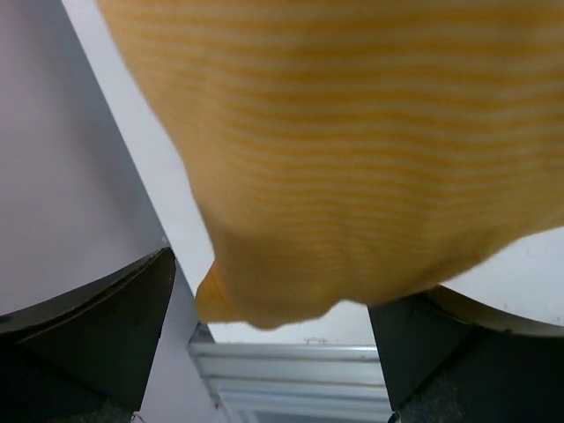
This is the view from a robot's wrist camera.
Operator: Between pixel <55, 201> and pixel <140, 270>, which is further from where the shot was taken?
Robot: pixel <55, 201>
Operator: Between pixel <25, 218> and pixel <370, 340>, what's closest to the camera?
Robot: pixel <25, 218>
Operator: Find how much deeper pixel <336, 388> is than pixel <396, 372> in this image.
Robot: 0.193 m
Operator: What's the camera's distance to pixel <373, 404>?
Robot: 0.288 m
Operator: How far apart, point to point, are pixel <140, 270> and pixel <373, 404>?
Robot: 0.258 m
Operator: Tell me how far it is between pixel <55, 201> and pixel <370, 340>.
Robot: 0.244 m
